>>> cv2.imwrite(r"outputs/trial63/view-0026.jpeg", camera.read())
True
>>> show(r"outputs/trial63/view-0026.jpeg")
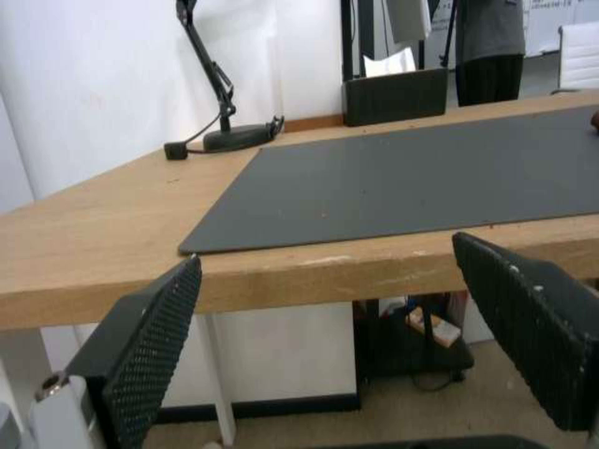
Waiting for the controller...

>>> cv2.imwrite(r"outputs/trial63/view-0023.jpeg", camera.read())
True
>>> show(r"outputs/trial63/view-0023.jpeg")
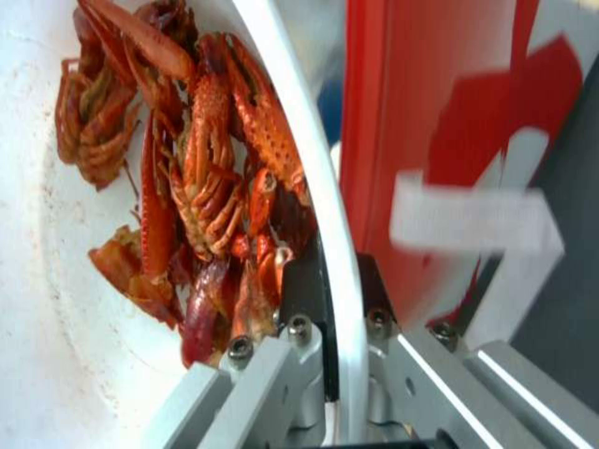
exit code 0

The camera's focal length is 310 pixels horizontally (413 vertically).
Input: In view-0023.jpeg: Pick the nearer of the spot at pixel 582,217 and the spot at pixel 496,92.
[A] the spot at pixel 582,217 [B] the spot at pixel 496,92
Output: [B]
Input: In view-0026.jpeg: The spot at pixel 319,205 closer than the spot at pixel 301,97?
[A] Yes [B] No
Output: [A]
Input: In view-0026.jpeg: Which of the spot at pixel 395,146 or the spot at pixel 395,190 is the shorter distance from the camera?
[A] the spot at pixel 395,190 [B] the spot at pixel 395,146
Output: [A]
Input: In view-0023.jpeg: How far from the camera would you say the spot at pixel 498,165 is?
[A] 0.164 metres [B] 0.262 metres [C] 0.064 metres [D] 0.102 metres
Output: [B]
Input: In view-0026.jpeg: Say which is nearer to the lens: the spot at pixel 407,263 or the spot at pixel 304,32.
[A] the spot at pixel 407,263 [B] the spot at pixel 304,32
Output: [A]
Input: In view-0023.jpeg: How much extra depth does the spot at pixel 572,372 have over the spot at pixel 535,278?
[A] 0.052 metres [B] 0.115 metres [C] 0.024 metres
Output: [B]
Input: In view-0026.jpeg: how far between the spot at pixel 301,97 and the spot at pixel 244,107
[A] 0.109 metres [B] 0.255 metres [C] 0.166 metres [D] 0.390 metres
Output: [C]
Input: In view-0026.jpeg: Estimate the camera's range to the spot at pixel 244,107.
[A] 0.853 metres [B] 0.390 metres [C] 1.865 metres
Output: [A]
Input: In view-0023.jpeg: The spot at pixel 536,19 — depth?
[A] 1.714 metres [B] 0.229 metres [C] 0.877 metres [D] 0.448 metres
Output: [B]
